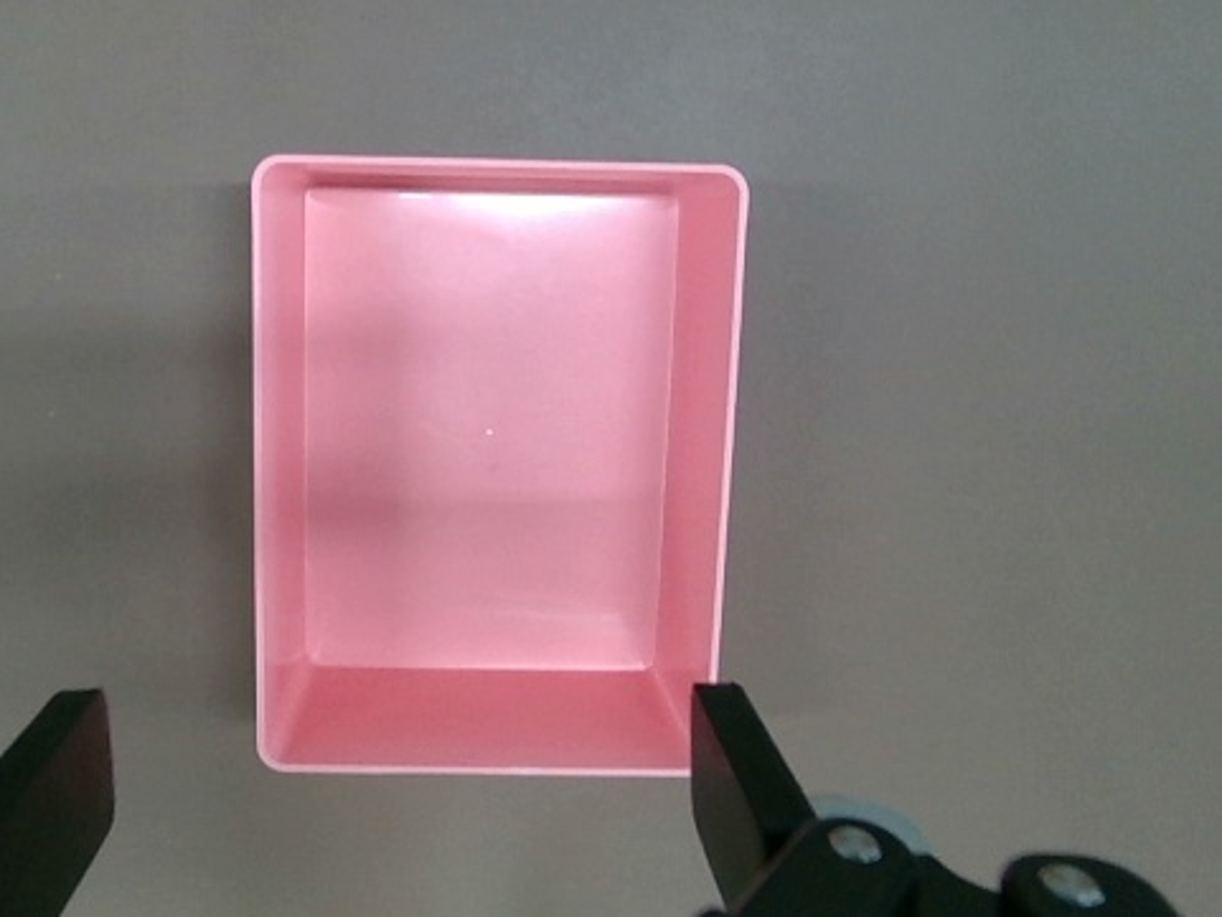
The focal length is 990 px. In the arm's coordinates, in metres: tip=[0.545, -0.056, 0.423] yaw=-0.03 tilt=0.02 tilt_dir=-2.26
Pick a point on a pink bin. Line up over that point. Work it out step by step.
Pink bin: pixel (496, 341)
Where the gripper would land: (447, 352)
Gap right in the image ~ 0.030 m
Gap up in the image ~ 0.006 m
Image right, in the arm's axes = (cos(yaw), sin(yaw)) = (cos(-0.03), sin(-0.03)) = (1.000, -0.030)
Image up, in the arm's axes = (-sin(yaw), cos(yaw)) = (0.030, 1.000)
Move = gap right * image right + gap up * image up = 0.030 * (1.000, -0.030) + 0.006 * (0.030, 1.000) = (0.030, 0.005) m
New position = tip + move = (0.545, -0.056) + (0.030, 0.005) = (0.575, -0.051) m
Distance to move = sqrt(0.030**2 + 0.005**2) = 0.030 m
Already lined up (within 0.02 m)? 0.030 >= 0.02, so no
